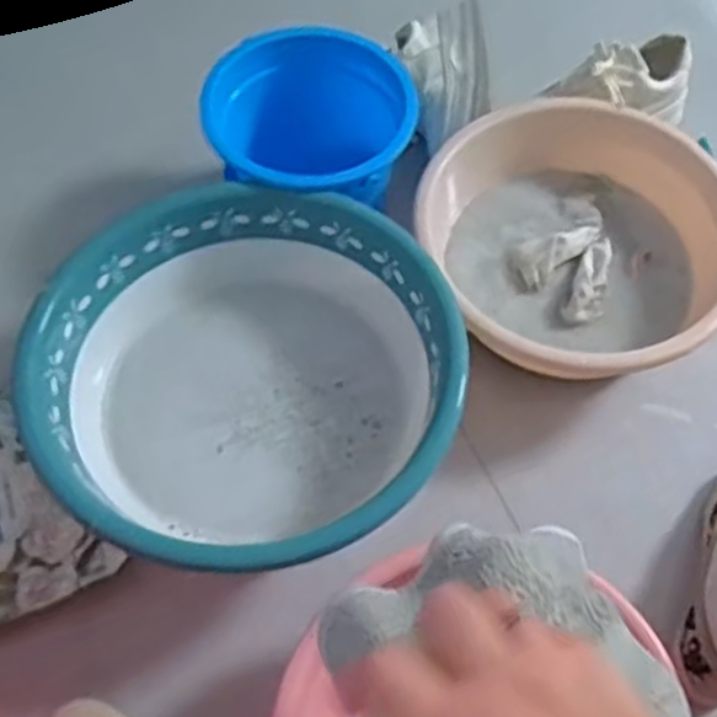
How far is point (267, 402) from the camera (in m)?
0.72
